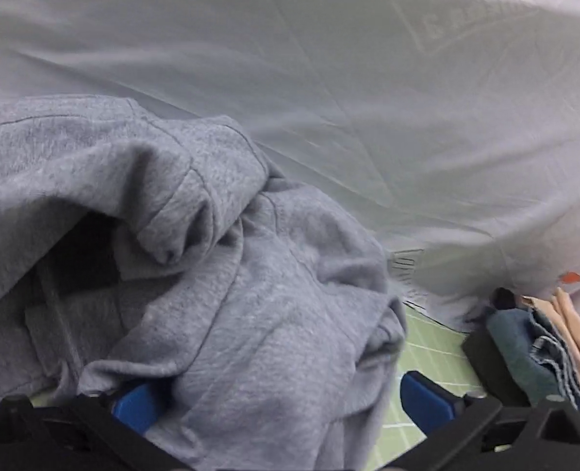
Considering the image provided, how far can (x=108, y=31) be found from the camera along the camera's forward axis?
0.694 ft

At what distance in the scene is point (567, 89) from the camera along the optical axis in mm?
290

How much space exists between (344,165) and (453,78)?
138mm

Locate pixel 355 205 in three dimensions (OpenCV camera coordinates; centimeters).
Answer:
(6.7, -3.1, 36.5)

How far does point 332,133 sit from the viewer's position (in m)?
0.32

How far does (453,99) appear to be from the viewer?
30.4 centimetres

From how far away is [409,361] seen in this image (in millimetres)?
354

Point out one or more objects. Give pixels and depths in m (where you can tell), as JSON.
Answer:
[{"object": "green grid mat", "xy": [432, 350], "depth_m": 0.408}, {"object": "grey sweatshirt", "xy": [184, 249]}]

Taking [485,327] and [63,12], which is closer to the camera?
[63,12]

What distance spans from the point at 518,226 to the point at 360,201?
0.20 m

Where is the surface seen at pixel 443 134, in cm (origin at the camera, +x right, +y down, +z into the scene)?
(15.0, -10.3, 32.4)

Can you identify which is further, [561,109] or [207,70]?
[561,109]

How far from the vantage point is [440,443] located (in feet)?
0.19

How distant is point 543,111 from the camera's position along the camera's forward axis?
1.010ft

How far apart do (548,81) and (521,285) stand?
309 mm

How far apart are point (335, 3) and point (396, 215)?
0.744 feet

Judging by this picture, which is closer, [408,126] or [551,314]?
[408,126]

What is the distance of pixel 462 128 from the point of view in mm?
320
